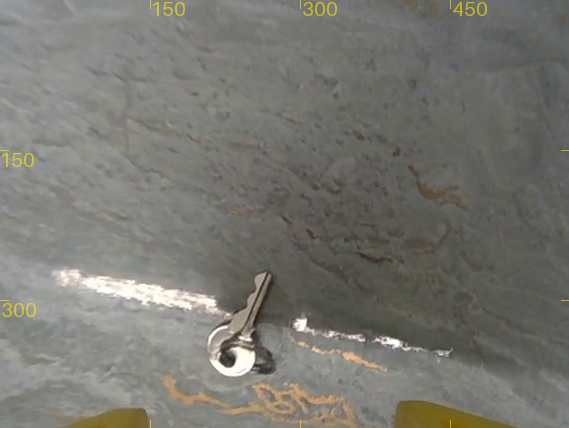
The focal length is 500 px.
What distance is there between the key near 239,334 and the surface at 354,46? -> 0.077 metres.
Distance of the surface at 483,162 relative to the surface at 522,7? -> 0.033 metres.
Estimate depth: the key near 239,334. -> 0.131 metres.
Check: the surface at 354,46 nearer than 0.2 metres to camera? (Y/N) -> Y.
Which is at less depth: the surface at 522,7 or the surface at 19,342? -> The surface at 522,7.
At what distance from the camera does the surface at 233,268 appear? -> 0.128 metres.
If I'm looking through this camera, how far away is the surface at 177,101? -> 0.122 metres.
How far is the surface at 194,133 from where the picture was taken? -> 0.123 metres.
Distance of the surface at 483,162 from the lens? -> 0.114 metres.
